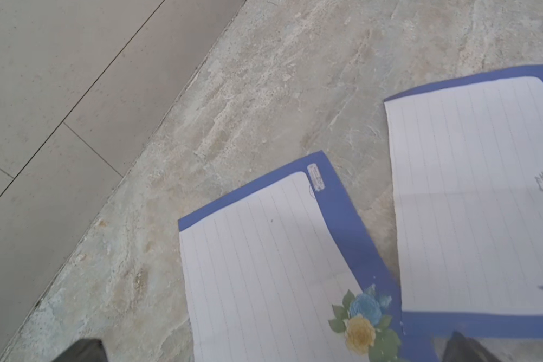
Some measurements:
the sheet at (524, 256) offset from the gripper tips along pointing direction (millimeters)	86
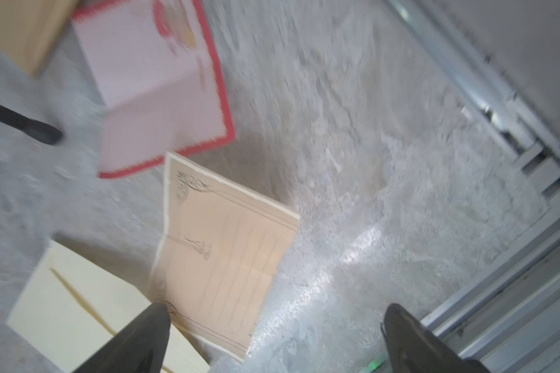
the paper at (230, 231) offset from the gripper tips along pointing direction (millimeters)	126
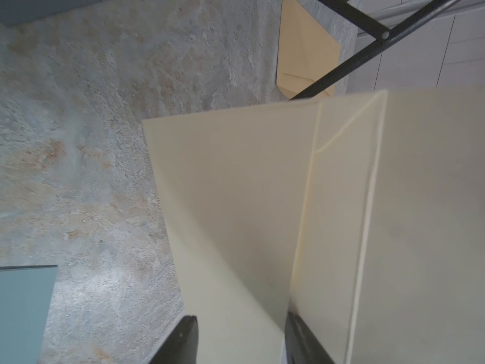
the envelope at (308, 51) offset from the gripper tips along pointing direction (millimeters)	361
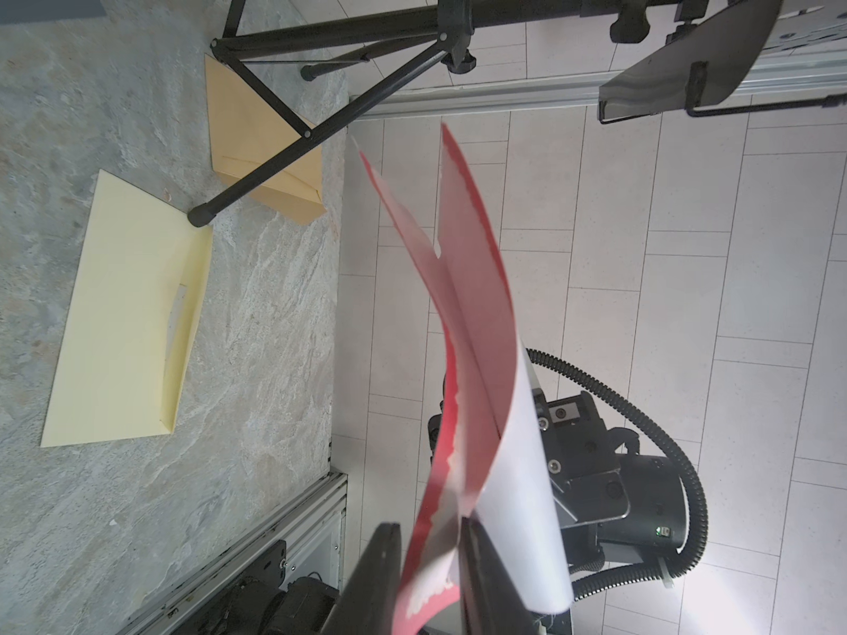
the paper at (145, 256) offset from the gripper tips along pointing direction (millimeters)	274
